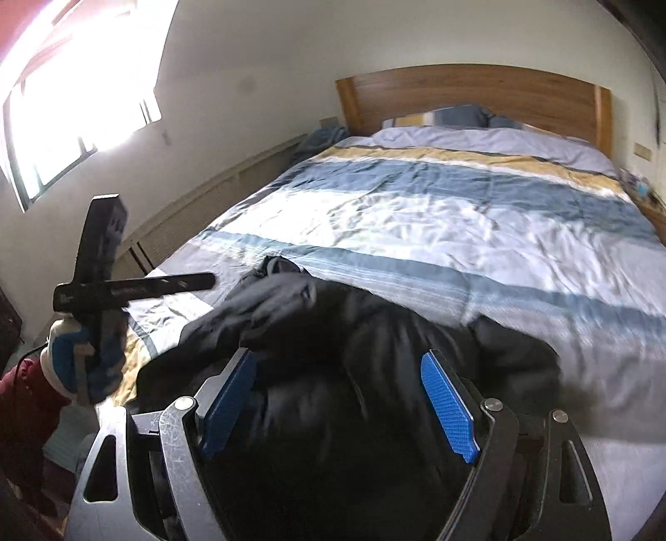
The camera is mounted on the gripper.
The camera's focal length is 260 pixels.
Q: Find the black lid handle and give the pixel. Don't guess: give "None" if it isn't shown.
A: None
Q: At which pixel can you see the wooden headboard, and how far away, in meters? Don't guess: give "None" if it isn't shown.
A: (478, 96), 1.022 m
